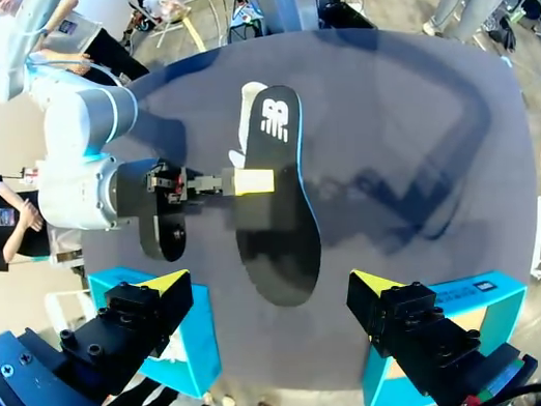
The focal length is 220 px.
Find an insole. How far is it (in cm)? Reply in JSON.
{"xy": [278, 198], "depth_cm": 22.0}
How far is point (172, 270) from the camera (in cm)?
52.2
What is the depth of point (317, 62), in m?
0.444
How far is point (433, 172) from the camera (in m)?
0.377
